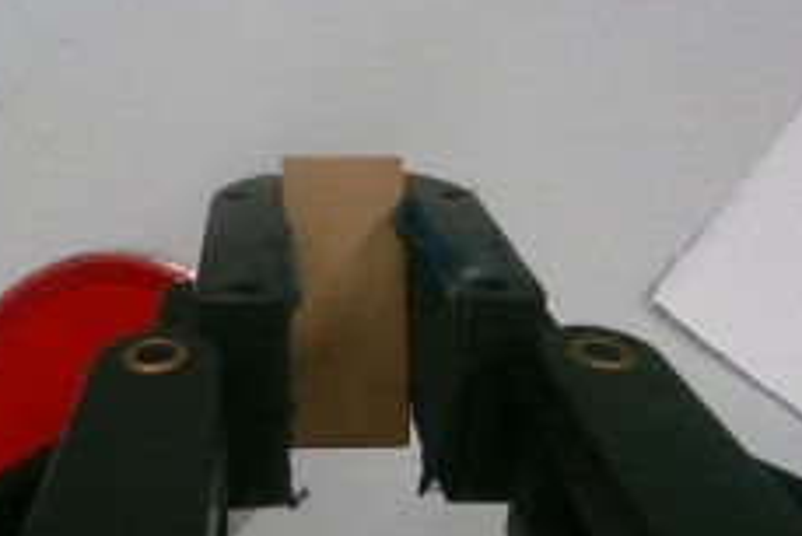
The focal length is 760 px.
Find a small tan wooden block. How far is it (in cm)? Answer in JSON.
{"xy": [341, 190], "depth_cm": 10.6}
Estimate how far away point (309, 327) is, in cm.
10.3
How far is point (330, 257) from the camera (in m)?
0.104
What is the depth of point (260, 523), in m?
0.187
